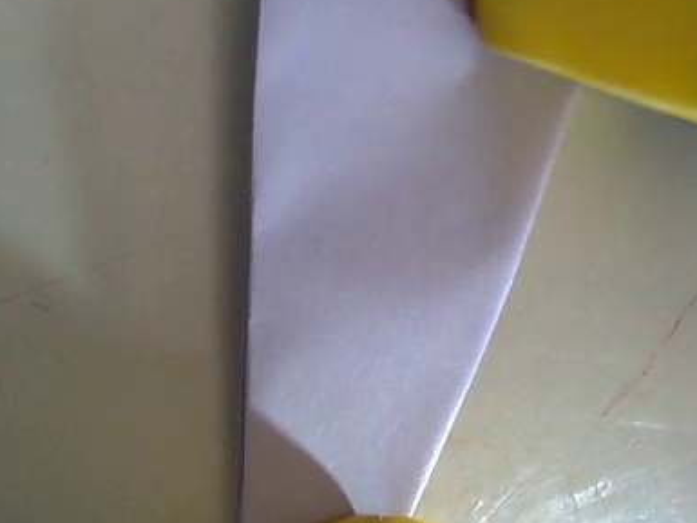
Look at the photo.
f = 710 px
1. Give the depth of the lilac sheet located at x=368, y=256 relative to the camera.
3.4 inches
2. Give the depth of the spot at x=87, y=2 relative to the camera.
2.5 inches
3. Give the depth of the spot at x=129, y=283 relative to the camera.
2.8 inches
4. Give the depth of the spot at x=227, y=8 relative to the camera.
2.8 inches
5. Give the depth of the spot at x=401, y=400 relative to the camera.
3.7 inches
6. Give the depth of the spot at x=111, y=348 relative to the camera.
2.8 inches
7. Under 5.1 inches from the camera, the spot at x=107, y=259? Reply YES or NO.
YES
8. The spot at x=138, y=58 is how far from the camera?
2.7 inches
